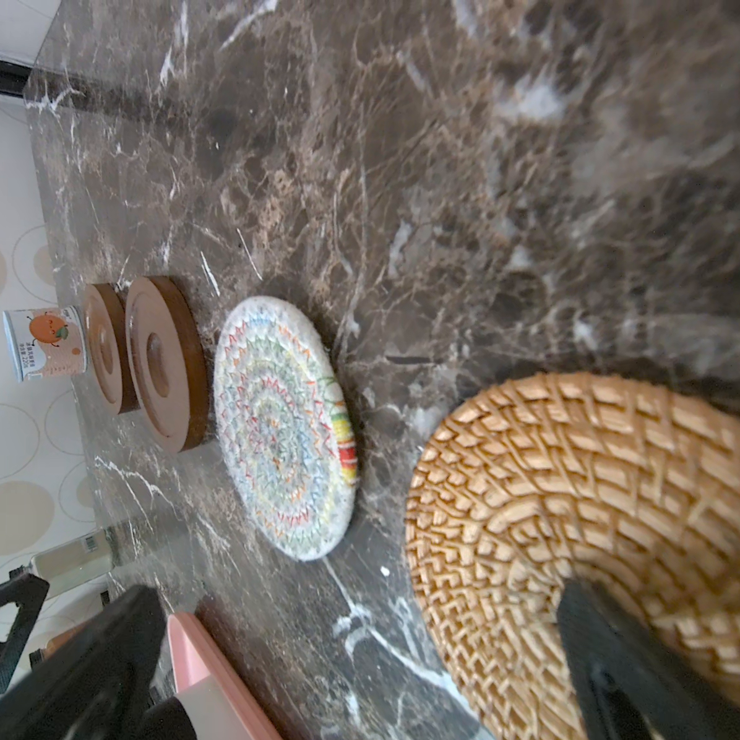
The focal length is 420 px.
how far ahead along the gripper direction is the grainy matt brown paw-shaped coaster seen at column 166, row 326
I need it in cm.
Still 17.1 cm.
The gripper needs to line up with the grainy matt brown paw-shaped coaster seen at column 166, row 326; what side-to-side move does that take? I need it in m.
Just about 0.113 m left.
